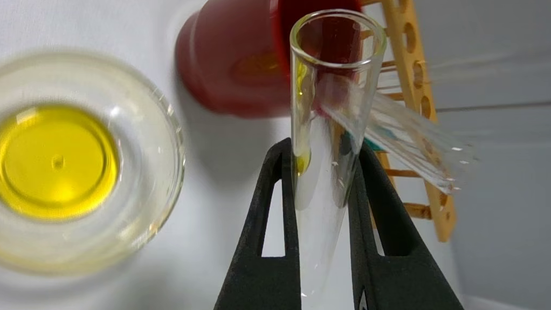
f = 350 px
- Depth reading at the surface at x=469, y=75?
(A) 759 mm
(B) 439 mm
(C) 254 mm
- (B) 439 mm
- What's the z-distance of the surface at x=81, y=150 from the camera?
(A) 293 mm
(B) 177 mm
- (B) 177 mm
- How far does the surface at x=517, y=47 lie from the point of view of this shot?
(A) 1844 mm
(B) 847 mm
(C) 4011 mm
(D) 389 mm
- (D) 389 mm
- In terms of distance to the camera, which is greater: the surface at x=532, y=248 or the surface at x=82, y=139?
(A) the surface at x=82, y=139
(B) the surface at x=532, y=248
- (B) the surface at x=532, y=248
